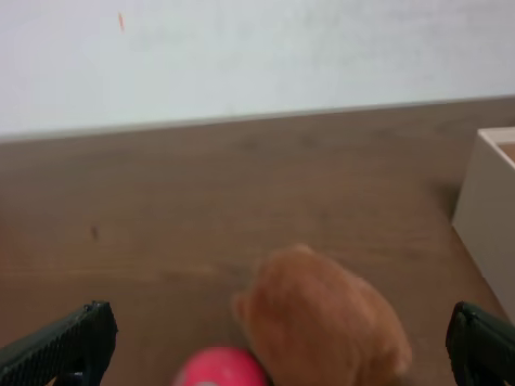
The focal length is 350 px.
Along the gripper's pointing direction, the brown plush toy at (x=318, y=319) lies ahead of the fingertips by 6.5 cm.
Seen from the wrist camera, the brown plush toy at (x=318, y=319) is offset from the fingertips by 2.3 cm right.
